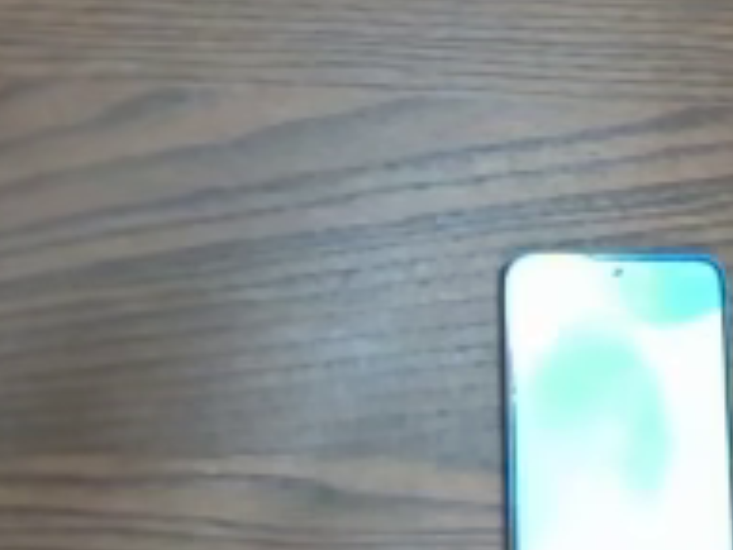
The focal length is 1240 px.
The depth of pixel x=66, y=96 is 15.9 inches.
The straight-line distance between pixel x=66, y=96 and pixel x=218, y=180 is 2.2 inches.
The camera is separated from pixel x=343, y=123 by 16.2 inches.
The 3D distance between pixel x=343, y=123 and pixel x=176, y=183 comes to 2.3 inches.
The range from the camera to pixel x=313, y=51 is 16.3 inches.
From where the picture was taken, pixel x=579, y=282 is about 16.0 inches away.
The camera sees pixel x=218, y=180 at a depth of 16.0 inches.
